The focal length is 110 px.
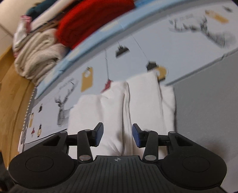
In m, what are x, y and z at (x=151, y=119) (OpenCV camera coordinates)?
(0.056, 0.035, 0.180)

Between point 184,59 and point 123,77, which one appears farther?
point 123,77

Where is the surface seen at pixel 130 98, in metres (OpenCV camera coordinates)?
(0.025, -0.002, 0.225)

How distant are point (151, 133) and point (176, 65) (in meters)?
0.21

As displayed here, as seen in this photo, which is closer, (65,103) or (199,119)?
(199,119)

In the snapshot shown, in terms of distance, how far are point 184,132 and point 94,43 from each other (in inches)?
23.12

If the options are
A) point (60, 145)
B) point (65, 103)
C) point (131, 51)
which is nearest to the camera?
point (60, 145)

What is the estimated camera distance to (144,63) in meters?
0.30

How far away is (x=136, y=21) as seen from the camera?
457 mm

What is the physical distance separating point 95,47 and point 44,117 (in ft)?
1.56

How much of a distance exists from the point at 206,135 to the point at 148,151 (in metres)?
0.15

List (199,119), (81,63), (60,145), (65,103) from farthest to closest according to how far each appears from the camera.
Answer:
1. (81,63)
2. (65,103)
3. (199,119)
4. (60,145)

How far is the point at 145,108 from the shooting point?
201 mm

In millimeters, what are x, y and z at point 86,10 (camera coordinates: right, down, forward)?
(-195, -541, 495)

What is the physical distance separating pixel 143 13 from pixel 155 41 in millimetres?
290

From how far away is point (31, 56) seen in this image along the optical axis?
27.26 inches

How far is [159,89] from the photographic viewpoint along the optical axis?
0.745 ft

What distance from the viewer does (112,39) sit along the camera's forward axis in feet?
1.59

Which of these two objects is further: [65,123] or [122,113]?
[65,123]

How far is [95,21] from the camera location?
588mm

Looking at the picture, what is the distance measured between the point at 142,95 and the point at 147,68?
0.320 feet

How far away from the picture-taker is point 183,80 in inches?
8.27

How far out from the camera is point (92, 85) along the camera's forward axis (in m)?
0.38
